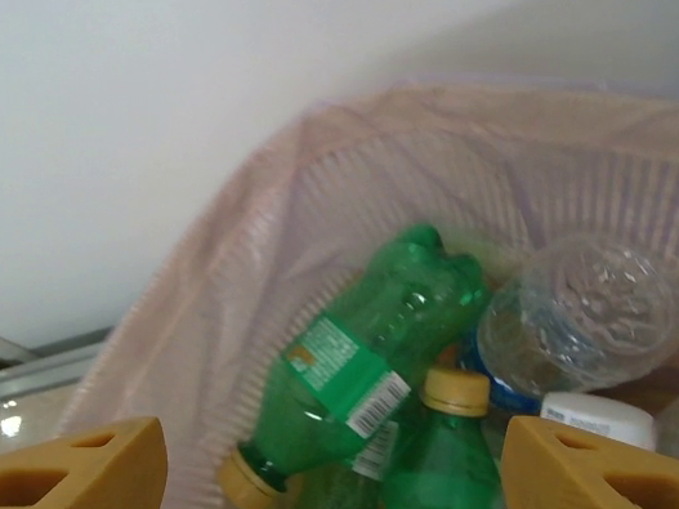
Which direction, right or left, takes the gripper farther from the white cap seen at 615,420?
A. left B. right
A.
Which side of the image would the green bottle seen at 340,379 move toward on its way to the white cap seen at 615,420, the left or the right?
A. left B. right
B.
